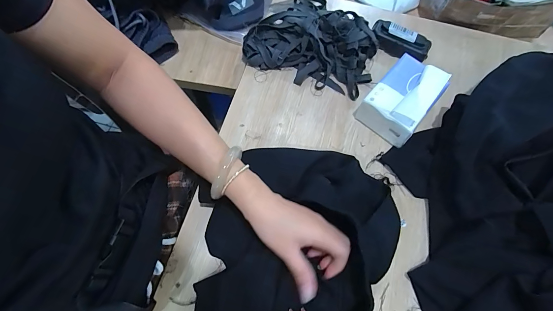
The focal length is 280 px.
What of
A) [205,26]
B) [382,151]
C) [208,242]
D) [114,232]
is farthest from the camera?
[205,26]

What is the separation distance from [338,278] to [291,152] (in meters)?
0.179

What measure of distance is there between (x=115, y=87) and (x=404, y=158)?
0.397m

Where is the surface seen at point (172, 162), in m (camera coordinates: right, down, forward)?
(-0.145, 0.009, 0.395)

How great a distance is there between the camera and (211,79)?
0.537 meters

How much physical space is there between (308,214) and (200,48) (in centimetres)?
41.2

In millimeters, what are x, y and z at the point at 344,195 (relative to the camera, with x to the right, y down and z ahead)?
(89, 52, 369)

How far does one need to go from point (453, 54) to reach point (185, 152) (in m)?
0.505

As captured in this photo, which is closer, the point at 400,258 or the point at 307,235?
the point at 307,235

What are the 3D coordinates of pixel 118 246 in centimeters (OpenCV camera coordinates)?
(-16.9, 9.8, 30.2)

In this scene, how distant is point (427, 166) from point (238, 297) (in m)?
0.320

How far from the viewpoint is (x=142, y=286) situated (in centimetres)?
32.7

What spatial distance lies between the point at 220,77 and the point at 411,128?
348 mm

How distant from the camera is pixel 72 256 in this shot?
0.263 m

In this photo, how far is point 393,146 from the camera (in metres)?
0.443

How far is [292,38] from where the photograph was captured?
1.597 feet

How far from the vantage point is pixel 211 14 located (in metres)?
0.564

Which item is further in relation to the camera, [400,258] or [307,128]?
[307,128]

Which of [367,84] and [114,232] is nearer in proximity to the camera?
[114,232]

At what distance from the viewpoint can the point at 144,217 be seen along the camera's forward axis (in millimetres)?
334

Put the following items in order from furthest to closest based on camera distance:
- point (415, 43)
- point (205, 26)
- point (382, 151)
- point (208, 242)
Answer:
point (205, 26)
point (415, 43)
point (382, 151)
point (208, 242)

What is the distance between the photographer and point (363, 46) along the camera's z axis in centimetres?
47.6

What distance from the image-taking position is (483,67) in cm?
50.8
